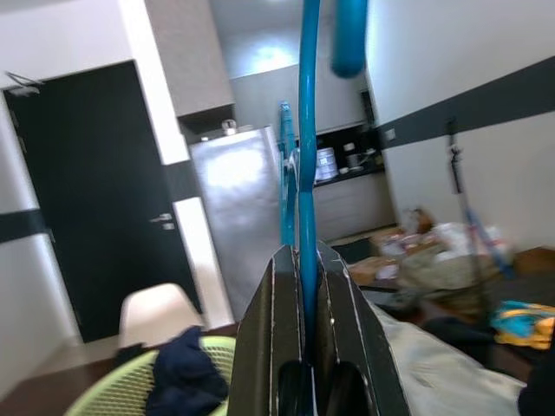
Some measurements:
Q: Depth check: is the point at [375, 322] in front of the point at [460, 373] from the camera's point of view? Yes or no?
A: Yes
Q: What depth would a depth sensor at the camera report for the point at [330, 259]?
A: 9.0 centimetres
Q: What distance is the point at [361, 339] from the camera at?
A: 7.0 centimetres
Q: camera to the point at [340, 347] distance pls
A: 6.7 centimetres
Q: How far into the scene is the point at [271, 278], counting from the camera?
A: 8.5 centimetres
Q: Checking: how far is the point at [540, 322] from my camera right now?
A: 71.8 centimetres
Q: How far apart are the point at [361, 339] and the point at [540, 322] in real space, point to point?
A: 85.4 centimetres
Q: distance the point at [375, 322] and the point at [340, 347]
A: 1.1 centimetres
